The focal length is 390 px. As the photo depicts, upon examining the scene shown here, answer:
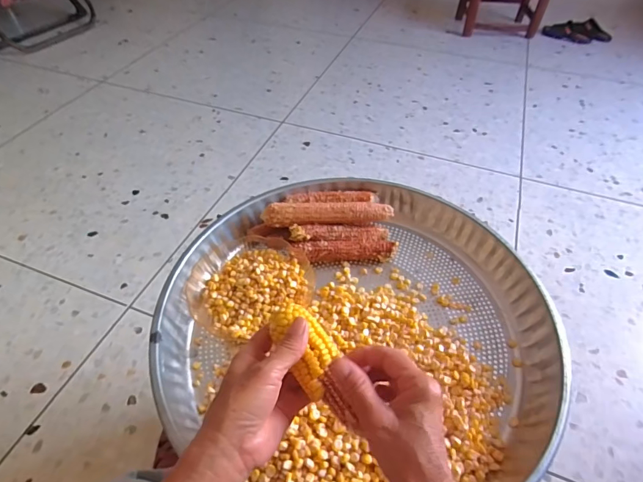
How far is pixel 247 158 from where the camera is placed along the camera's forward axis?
1363mm

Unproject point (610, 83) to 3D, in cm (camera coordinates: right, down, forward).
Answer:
(137.3, -75.0, 184.8)

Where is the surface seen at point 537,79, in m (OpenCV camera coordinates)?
(1.034, -0.772, 1.859)

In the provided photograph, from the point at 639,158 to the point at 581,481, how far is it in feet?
4.106

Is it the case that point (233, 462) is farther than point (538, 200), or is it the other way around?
point (538, 200)

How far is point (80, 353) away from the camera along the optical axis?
886mm

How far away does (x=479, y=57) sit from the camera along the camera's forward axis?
2.004 m

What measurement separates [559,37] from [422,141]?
4.653 ft

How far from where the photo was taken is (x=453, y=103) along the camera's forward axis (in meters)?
1.654

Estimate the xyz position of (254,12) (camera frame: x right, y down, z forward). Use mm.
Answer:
(-395, -1344, 2283)

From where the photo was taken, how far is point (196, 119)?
1520 millimetres

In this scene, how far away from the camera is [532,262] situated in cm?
107.7

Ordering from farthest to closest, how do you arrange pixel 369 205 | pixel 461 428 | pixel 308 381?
pixel 369 205, pixel 461 428, pixel 308 381

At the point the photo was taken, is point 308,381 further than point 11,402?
No

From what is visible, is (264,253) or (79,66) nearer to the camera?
(264,253)

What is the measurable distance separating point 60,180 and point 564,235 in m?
1.598

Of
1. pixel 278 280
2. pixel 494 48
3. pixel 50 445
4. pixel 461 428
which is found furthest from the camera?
pixel 494 48

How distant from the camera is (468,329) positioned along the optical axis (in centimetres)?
54.4

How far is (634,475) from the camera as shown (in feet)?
2.426

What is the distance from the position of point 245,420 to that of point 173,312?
0.267m

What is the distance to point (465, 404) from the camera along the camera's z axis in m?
0.458

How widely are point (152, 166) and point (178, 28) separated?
1.236 metres

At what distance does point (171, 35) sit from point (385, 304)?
6.940 feet
